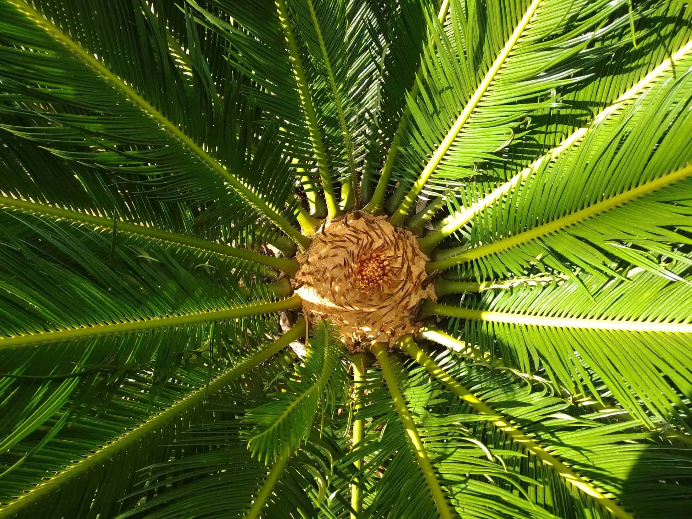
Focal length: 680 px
Q1. In the actual world, the brown fuzzy cone near x=364, y=279 is how far from the green frond near x=298, y=398? (in mm) Roughly is fine. Don't use digits.
A1. three hundred eighteen millimetres

Q2. how far is it the point at x=500, y=119 to the point at x=14, y=330
(in mm) Roughly is fine. Don't use digits.
A2. seven hundred eighty-three millimetres

Q3. distance from camera to the green frond near x=298, y=398? (in mm) Roughly is fine. Don't use digits.
A3. nine hundred thirty-four millimetres

